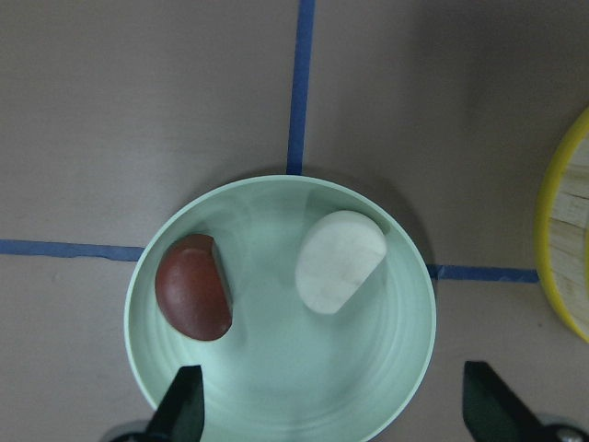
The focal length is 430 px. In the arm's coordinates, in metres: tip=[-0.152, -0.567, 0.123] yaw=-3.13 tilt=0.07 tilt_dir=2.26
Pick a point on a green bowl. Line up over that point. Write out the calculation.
Green bowl: pixel (293, 373)
Going straight down, the gripper lands at: (311, 291)
Error right in the image ≈ -0.013 m
Error up in the image ≈ -0.073 m
Image right, in the arm's axes = (cos(yaw), sin(yaw)) = (cos(-3.13), sin(-3.13)) = (-1.000, -0.012)
Image up, in the arm's axes = (-sin(yaw), cos(yaw)) = (0.012, -1.000)
Move = error right × image right + error up × image up = -0.013 × (-1.000, -0.012) + (-0.073) × (0.012, -1.000) = (0.012, 0.073) m
New position = tip + move = (-0.152, -0.567) + (0.012, 0.073) = (-0.140, -0.494) m
Length of the move = √(0.012² + 0.073²) = 0.074 m
Already lined up (within 0.02 m)? 0.074 ≥ 0.02, so no
